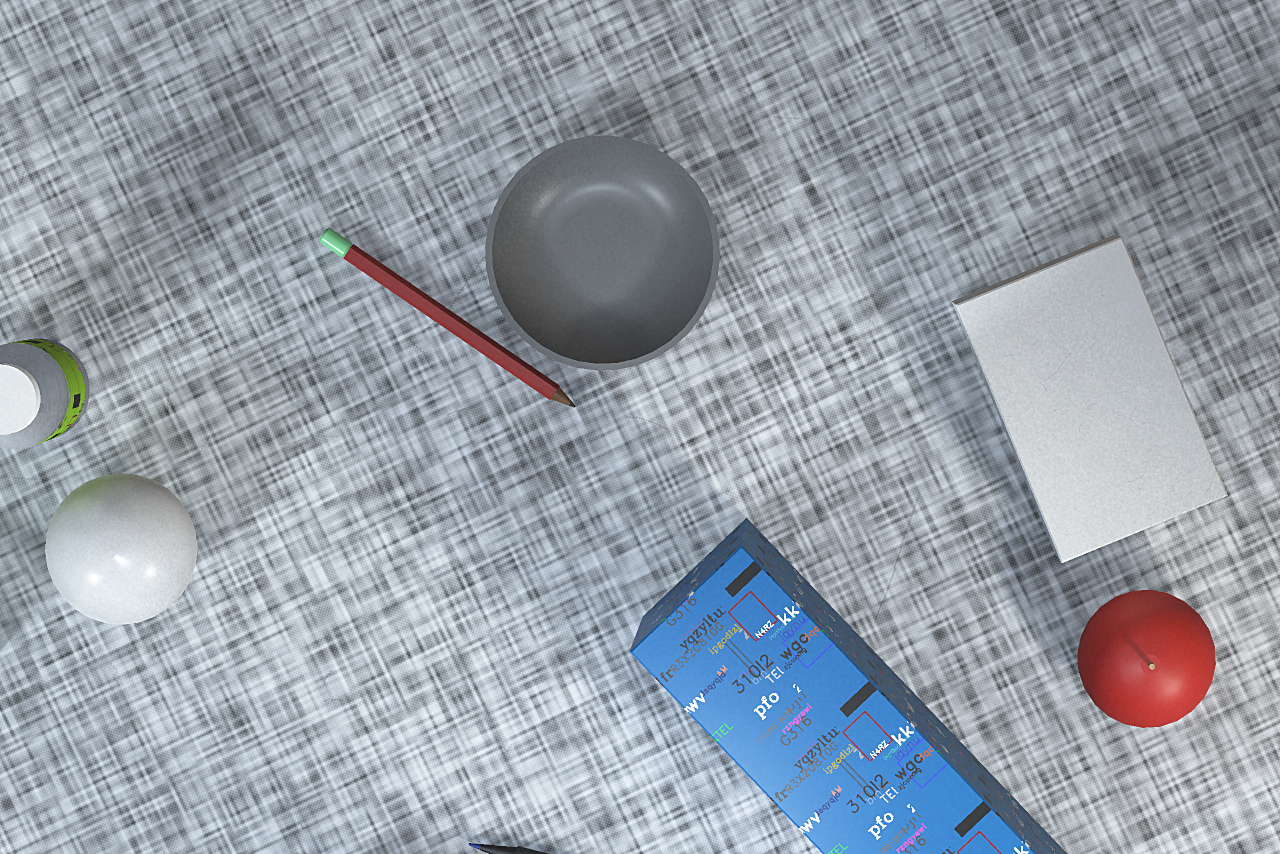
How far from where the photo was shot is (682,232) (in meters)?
2.334

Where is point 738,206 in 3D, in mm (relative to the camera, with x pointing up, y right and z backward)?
(98, 44, -2340)

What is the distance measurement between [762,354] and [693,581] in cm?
14.5

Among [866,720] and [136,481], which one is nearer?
[866,720]

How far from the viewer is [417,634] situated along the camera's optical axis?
2354mm

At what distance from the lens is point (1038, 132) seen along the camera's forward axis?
2.335m

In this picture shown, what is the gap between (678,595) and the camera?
88.32 inches

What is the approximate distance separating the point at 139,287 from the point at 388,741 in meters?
0.232

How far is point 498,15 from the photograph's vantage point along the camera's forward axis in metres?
2.340

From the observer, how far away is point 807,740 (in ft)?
7.127

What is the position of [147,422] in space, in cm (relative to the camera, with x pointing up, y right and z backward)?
(0.2, -22.0, -235.3)

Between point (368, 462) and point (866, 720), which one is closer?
point (866, 720)

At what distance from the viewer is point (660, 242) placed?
2.338 meters

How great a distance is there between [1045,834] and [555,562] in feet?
0.817

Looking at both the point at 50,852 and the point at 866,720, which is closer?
the point at 866,720

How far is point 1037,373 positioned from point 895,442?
0.306 feet

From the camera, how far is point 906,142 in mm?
2337
